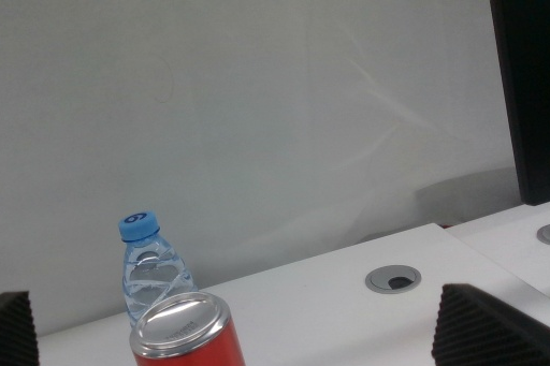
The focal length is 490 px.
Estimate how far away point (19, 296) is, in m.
0.113
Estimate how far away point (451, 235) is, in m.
0.579
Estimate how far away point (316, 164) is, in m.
0.614
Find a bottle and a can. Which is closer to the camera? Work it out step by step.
Bottle: pixel (157, 275), depth ≈ 40.4 cm
Can: pixel (183, 337), depth ≈ 29.1 cm
Depths: 29.1 < 40.4
Closer: can
